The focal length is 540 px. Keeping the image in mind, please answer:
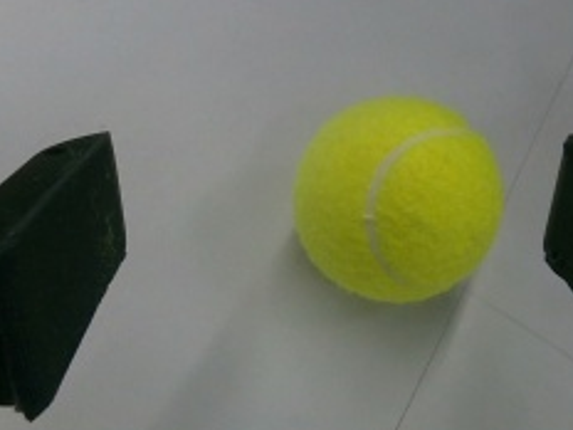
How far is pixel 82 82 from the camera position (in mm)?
222

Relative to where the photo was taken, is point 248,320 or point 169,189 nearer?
point 248,320

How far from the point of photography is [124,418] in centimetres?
15.9

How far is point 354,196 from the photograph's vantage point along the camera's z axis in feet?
0.49

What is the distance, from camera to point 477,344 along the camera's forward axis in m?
0.19

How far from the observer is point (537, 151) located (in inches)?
9.77

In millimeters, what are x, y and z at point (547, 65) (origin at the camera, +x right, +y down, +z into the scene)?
(140, -81, 283)

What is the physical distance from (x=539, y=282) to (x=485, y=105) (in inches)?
3.72

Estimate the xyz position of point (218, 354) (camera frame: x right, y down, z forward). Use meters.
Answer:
(-0.022, 0.045, 0.174)

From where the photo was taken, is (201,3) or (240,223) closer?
(240,223)

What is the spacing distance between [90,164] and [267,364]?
0.10m

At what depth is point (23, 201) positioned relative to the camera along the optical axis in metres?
0.08

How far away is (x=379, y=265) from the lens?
0.15 meters

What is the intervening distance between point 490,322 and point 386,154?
0.09 m

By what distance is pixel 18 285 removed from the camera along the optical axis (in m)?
0.07

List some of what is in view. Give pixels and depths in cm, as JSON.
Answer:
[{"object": "ball", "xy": [398, 198], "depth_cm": 14.5}, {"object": "white table cover", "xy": [149, 63], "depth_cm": 23.3}]

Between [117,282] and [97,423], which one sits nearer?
[97,423]

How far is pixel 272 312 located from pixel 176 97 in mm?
101
